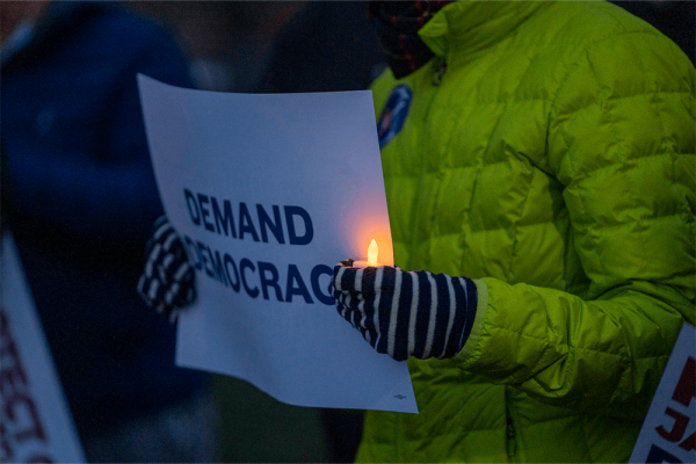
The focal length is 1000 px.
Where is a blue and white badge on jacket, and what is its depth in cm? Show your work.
Location: (393, 114)
Edge pixels: (379, 149), (406, 85)
Apparent size = sqrt((406 - 379)^2 + (149 - 85)^2) = 69 px
True size: about 7.3 cm
Distance from the camera = focal length * true size / apparent size = 1000 * 7.3 / 69 = 105.8 cm
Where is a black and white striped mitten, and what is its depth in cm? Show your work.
Location: (406, 309)
Edge pixels: (330, 290), (471, 326)
Apparent size = sqrt((471 - 330)^2 + (326 - 290)^2) = 146 px
True size: about 11.4 cm
Distance from the camera = focal length * true size / apparent size = 1000 * 11.4 / 146 = 78.1 cm
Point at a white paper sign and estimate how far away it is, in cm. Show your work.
Location: (275, 236)
Edge pixels: (231, 94), (326, 405)
Apparent size = sqrt((326 - 231)^2 + (405 - 94)^2) = 325 px
True size: about 30.6 cm
Distance from the camera = focal length * true size / apparent size = 1000 * 30.6 / 325 = 94.2 cm
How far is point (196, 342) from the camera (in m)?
1.10
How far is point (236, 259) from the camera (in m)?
0.98
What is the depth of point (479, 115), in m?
0.92
